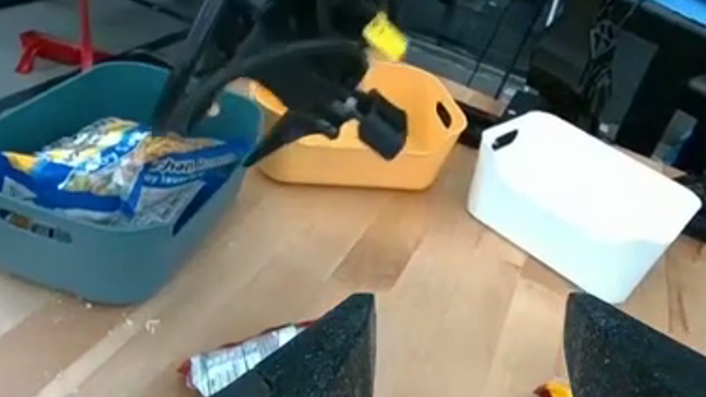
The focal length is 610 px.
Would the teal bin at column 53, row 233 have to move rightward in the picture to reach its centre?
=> yes
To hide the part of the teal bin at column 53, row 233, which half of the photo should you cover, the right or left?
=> left
